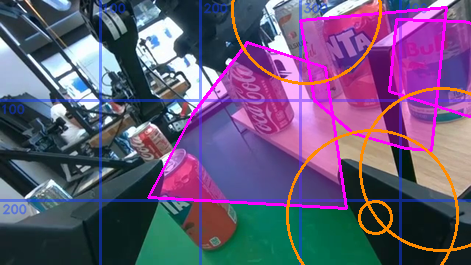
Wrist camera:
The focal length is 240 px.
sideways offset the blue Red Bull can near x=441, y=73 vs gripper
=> right: 6.5 inches
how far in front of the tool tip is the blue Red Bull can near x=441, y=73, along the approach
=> 4.3 inches
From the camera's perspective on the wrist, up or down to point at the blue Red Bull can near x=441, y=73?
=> up
